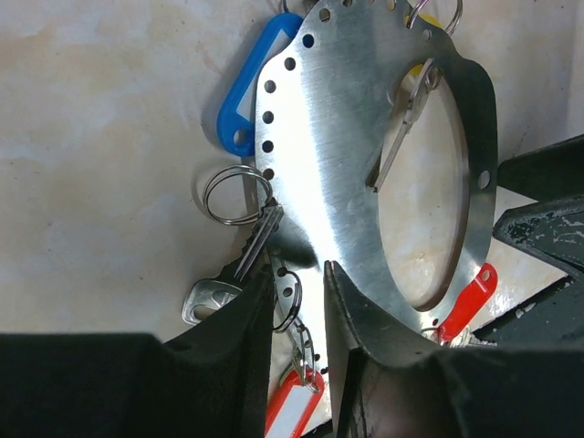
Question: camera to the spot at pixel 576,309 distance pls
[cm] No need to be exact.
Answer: Around 26 centimeters.

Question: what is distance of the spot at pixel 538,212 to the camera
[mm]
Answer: Depth: 147 millimeters.

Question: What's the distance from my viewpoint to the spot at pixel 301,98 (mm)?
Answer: The spot at pixel 301,98 sits about 132 millimeters away.

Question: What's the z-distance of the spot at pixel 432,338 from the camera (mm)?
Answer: Estimated at 203 millimeters.

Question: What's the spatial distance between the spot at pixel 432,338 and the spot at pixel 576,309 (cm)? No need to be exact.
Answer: Roughly 13 centimeters in a straight line.

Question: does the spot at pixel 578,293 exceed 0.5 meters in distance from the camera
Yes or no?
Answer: no

